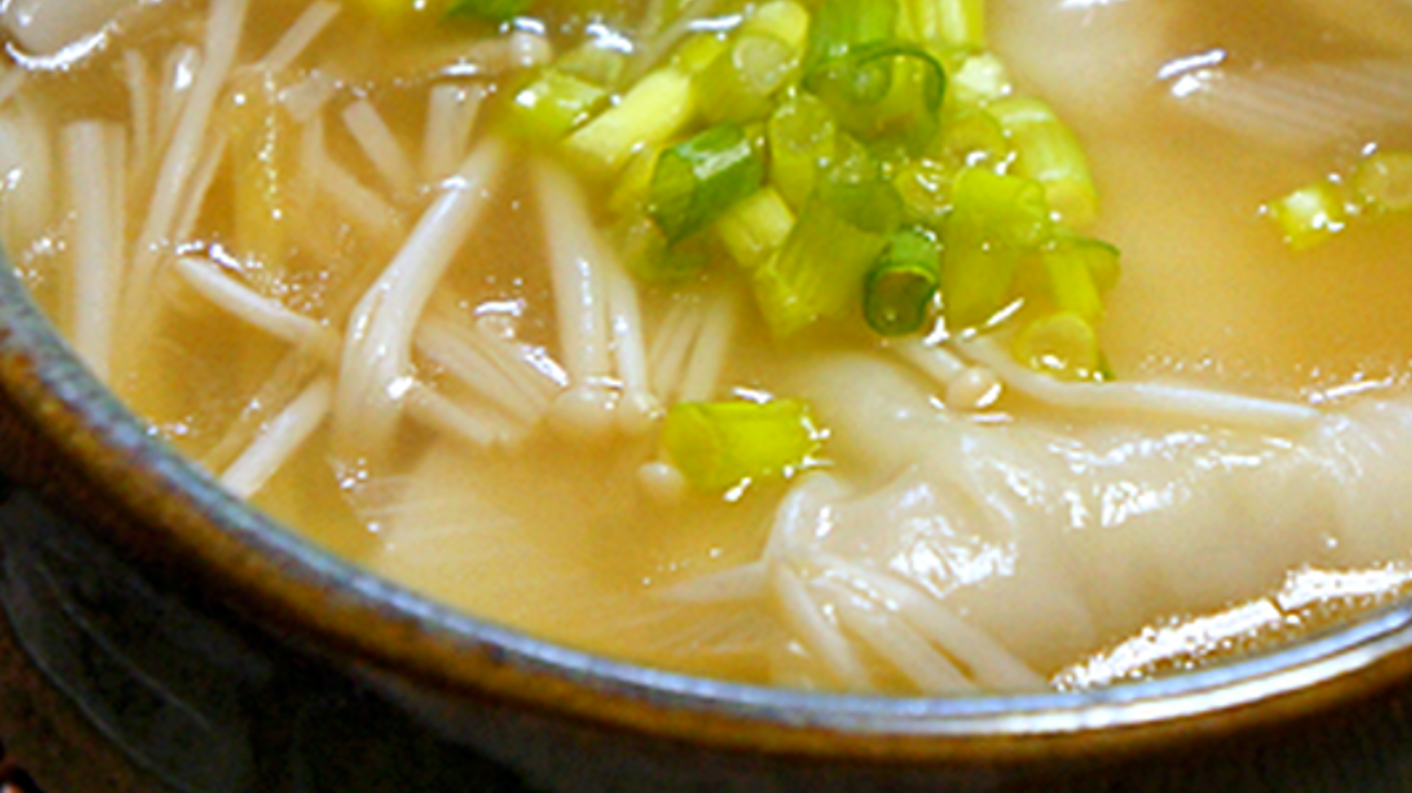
the green onion slice near (739, 441) breadth (centimetres):
0.6
the green onion slice near (739, 441) longest visible dimension (centimetres):
1.1
the green onion slice near (739, 441) z-depth (centimetres):
24.9
